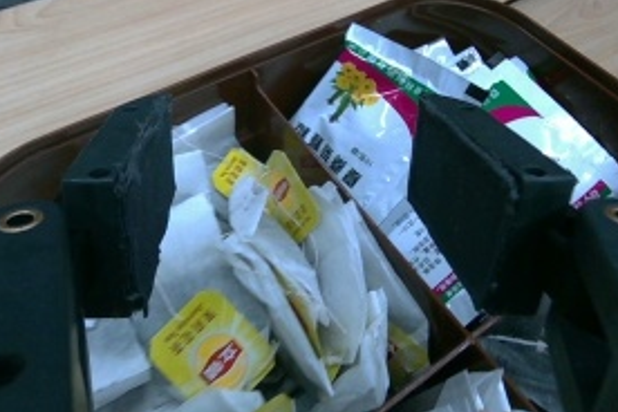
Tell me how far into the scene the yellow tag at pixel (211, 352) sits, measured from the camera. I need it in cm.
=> Around 14.6 centimeters.
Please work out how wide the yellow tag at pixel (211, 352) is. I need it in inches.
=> Around 1.2 inches.
